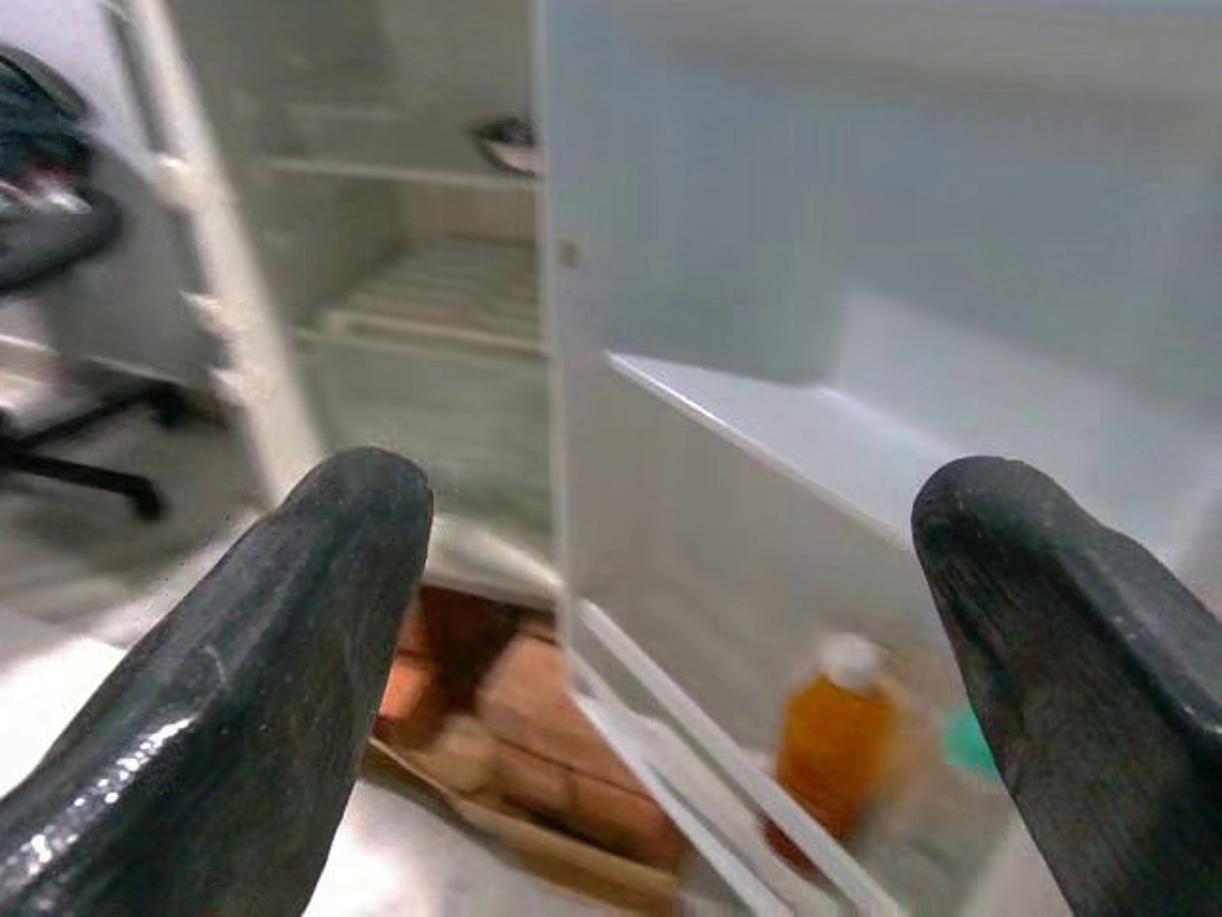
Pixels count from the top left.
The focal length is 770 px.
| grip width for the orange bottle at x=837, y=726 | 2 inches |
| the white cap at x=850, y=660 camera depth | 16 inches |
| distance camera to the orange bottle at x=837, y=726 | 17 inches |
